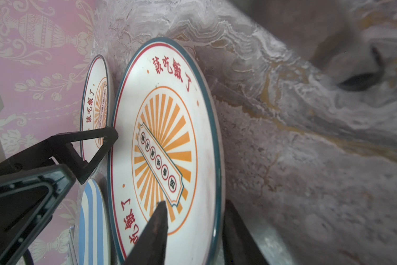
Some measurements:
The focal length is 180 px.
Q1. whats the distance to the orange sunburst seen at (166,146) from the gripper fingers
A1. 7.2 centimeters.

